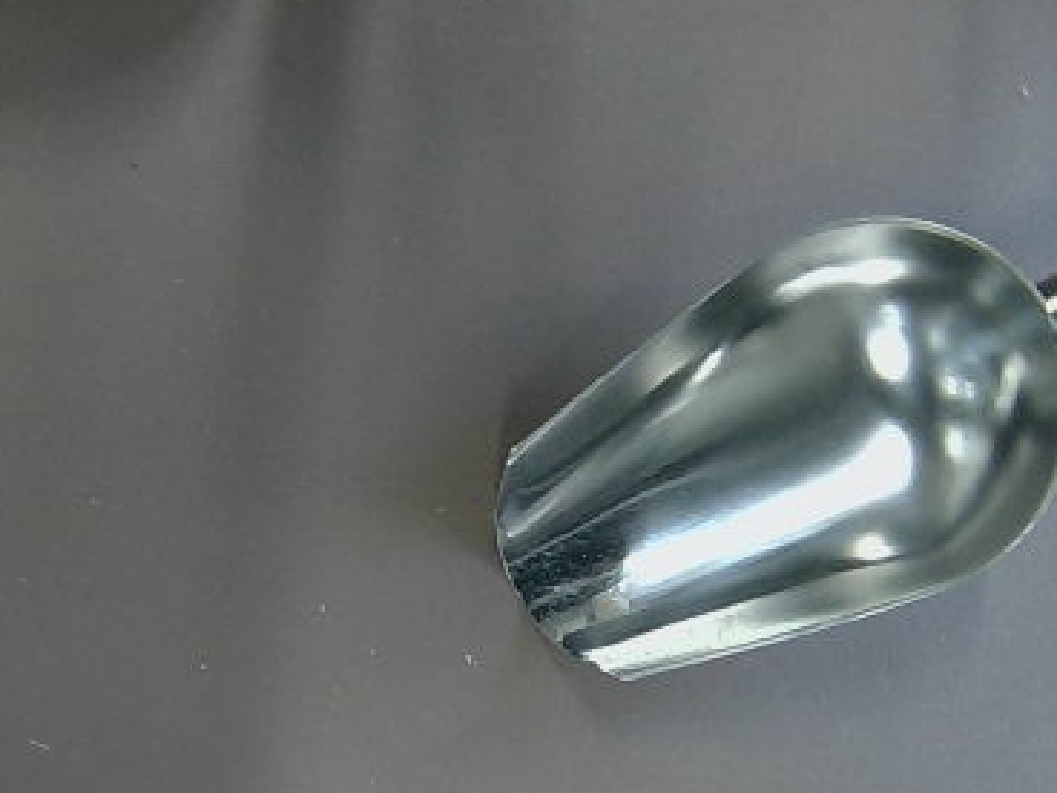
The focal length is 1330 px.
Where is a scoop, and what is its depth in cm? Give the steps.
Location: (785, 449)
Edge pixels: (828, 227), (993, 558)
Apparent size = √((993 - 828)² + (558 - 227)²) = 370 px
Actual size ≈ 9.6 cm
Depth = focal length · actual size / apparent size = 1330 · 9.6 / 370 = 34.5 cm
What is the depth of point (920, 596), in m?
0.347
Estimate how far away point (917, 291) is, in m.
0.344
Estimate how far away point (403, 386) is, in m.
0.378
